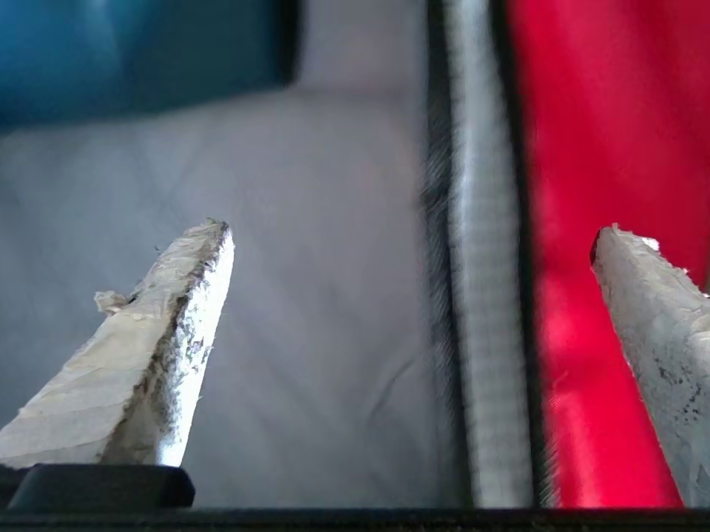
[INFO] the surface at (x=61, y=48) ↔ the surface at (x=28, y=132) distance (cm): 4.8
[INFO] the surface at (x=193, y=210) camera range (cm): 25.4
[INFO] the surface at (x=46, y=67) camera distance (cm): 23.7
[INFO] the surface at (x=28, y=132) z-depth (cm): 24.9
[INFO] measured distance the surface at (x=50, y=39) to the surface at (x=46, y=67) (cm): 1.4
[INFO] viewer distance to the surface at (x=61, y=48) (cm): 23.4
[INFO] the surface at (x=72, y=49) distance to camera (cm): 23.4
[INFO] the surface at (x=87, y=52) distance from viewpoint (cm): 23.6
